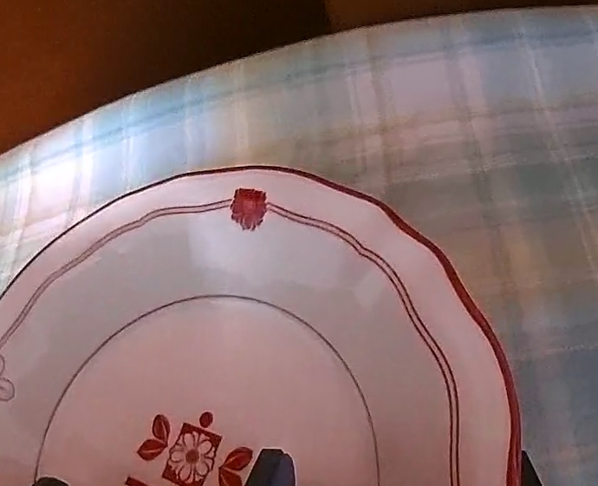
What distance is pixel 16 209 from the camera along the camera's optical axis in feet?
0.811

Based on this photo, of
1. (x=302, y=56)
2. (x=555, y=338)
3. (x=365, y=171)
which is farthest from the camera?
(x=302, y=56)

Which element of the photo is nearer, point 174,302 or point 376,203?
point 376,203

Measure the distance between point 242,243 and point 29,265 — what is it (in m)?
0.077

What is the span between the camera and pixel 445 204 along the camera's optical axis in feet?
0.560

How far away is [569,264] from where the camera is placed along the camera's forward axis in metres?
0.145

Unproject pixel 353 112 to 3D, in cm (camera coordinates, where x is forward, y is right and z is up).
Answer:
(20.5, 2.0, 5.1)

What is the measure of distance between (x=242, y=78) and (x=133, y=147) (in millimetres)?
57

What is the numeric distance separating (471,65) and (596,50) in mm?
54

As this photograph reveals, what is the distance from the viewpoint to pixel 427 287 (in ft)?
0.376

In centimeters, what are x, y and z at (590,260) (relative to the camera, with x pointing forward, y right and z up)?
(14.3, 8.7, -0.3)

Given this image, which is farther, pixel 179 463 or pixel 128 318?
pixel 128 318

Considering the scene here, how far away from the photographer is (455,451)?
9.2 centimetres

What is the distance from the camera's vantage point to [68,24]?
237mm

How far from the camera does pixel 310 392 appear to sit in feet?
0.427

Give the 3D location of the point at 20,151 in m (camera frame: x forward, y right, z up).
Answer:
(0.263, -0.154, 0.055)

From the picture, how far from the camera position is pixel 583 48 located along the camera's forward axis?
0.187m

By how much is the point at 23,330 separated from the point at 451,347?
0.133 metres

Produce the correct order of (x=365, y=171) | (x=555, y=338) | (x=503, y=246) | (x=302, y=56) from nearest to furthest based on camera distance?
(x=555, y=338), (x=503, y=246), (x=365, y=171), (x=302, y=56)

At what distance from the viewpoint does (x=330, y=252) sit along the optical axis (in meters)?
0.135

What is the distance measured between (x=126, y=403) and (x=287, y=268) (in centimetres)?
6.3

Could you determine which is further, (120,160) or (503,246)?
(120,160)

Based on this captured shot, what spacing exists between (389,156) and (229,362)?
94 mm
